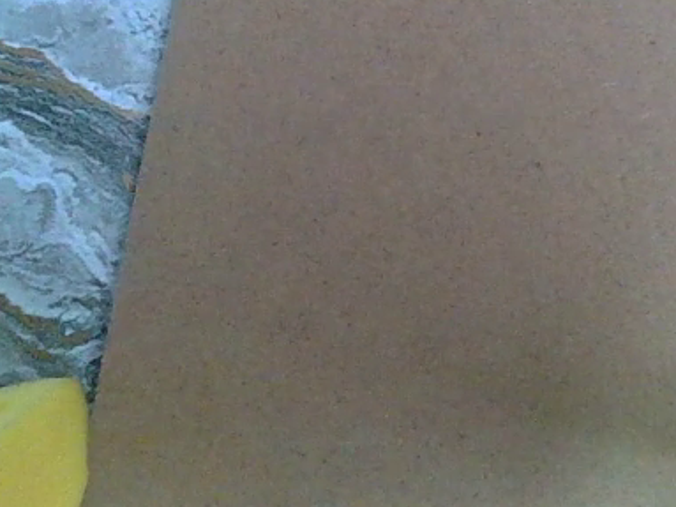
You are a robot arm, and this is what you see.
What's the planar correction from the current tool axis to the plain brown backing board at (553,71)? Reply in plain English.
Roughly 22 millimeters right and 40 millimeters up.
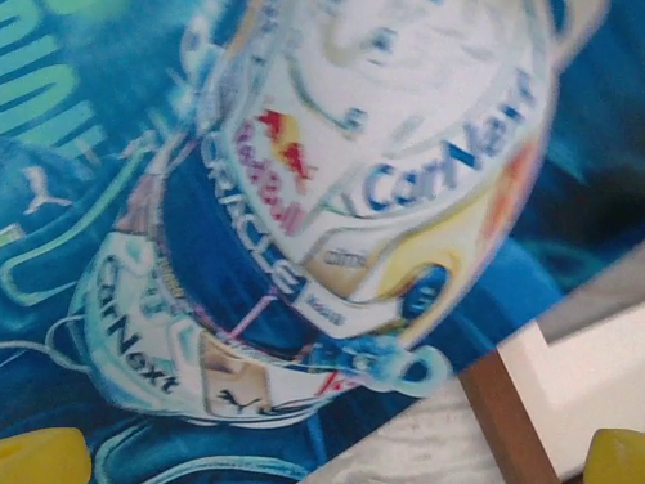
What's the planar correction from the current tool axis to the board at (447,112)? Reply in plain English.
Roughly 29 millimeters right and 52 millimeters up.
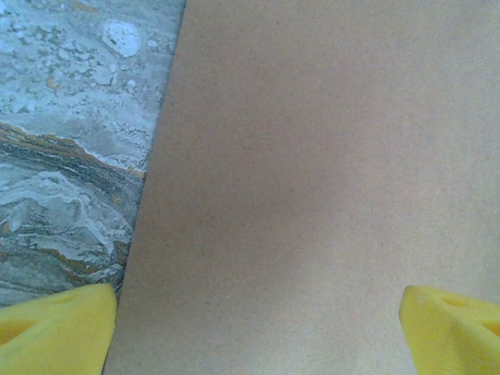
What's the planar correction from the current tool axis to the plain brown backing board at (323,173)? Reply in plain English.
Roughly 27 millimeters right and 22 millimeters up.
